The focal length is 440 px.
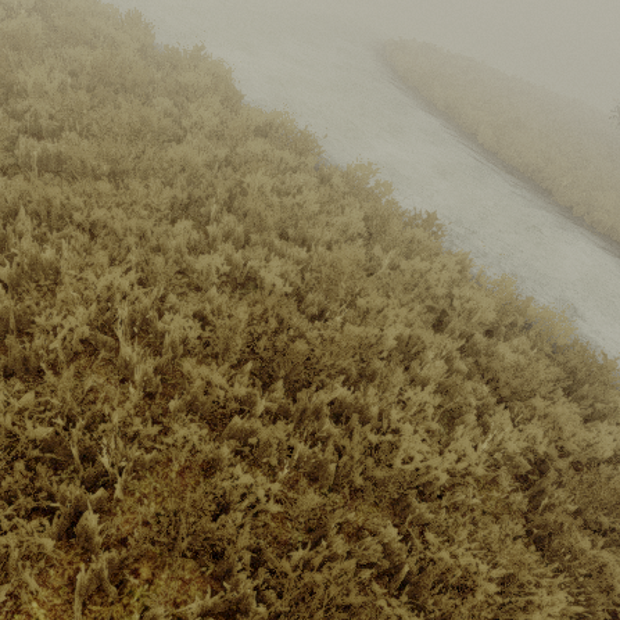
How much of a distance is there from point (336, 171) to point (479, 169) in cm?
717

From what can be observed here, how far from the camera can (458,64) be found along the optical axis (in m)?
24.1

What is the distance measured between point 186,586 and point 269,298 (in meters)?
2.43

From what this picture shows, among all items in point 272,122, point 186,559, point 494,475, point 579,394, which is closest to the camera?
point 186,559

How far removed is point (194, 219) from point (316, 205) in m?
1.67

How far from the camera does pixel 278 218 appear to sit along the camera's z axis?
230 inches

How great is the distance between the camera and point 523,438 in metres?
4.45

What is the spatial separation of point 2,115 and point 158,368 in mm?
4070

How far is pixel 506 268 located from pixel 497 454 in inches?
222

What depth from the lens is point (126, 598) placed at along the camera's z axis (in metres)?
2.53

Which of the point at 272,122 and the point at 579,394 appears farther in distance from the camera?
the point at 272,122

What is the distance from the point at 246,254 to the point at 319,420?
7.25 feet

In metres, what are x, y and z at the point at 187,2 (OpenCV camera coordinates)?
(-4.32, -10.65, 16.02)

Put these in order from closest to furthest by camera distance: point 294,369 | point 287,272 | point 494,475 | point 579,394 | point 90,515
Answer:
point 90,515, point 294,369, point 494,475, point 287,272, point 579,394

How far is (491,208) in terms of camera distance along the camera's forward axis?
452 inches

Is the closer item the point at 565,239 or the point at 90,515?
the point at 90,515

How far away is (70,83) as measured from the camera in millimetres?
6820

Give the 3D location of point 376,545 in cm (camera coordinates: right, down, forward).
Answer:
(49, 175, 321)

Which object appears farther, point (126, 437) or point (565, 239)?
point (565, 239)

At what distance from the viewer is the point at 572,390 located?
6.20 meters

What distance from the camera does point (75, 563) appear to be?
2551 mm

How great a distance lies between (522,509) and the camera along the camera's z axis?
4320 mm
